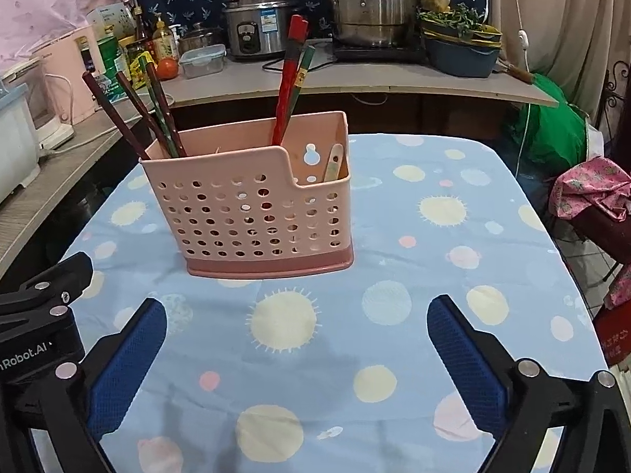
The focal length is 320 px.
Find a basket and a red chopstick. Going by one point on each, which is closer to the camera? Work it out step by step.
Basket: pixel (247, 208), depth ≈ 28.4 cm
Red chopstick: pixel (299, 27), depth ≈ 23.3 cm
Comparison: 23.3 < 28.4
Closer: red chopstick
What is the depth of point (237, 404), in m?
0.228
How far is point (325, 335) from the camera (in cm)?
27.2
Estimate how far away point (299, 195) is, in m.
0.272
